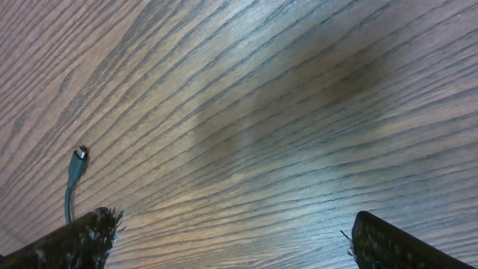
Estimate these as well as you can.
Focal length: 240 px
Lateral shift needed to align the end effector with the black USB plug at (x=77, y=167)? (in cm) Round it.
Left by 13 cm

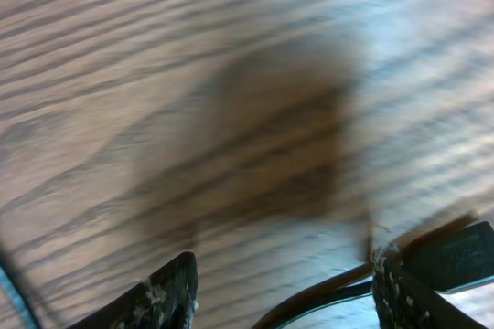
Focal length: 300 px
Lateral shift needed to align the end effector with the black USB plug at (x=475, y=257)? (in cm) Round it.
Right by 6 cm

